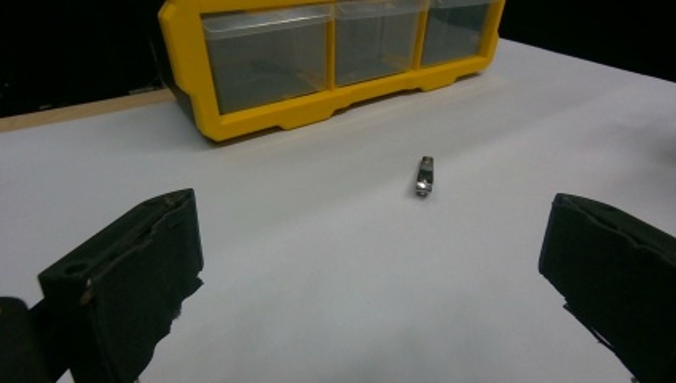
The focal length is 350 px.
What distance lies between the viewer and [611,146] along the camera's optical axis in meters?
0.33

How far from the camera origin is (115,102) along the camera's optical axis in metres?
0.39

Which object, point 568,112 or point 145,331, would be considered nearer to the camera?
point 145,331

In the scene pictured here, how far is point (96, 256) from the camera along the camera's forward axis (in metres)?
0.06

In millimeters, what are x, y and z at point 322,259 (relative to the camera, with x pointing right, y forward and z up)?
(-9, 211, -41)

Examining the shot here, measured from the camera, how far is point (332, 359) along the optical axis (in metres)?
0.16

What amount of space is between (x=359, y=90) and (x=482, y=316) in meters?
0.26

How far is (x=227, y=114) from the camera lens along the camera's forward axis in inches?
12.13

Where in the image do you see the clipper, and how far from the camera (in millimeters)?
(424, 174), 268 millimeters

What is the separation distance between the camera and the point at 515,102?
0.41m

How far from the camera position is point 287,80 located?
1.071 feet

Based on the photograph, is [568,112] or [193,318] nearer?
[193,318]

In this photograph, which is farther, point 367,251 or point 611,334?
point 367,251

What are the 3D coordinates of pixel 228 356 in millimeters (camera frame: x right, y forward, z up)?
(-52, 163, -78)

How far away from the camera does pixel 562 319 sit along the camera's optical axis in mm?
182

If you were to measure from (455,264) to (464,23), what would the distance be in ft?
1.10

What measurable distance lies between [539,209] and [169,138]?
32.1 cm

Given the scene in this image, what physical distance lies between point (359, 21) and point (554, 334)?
0.30 metres
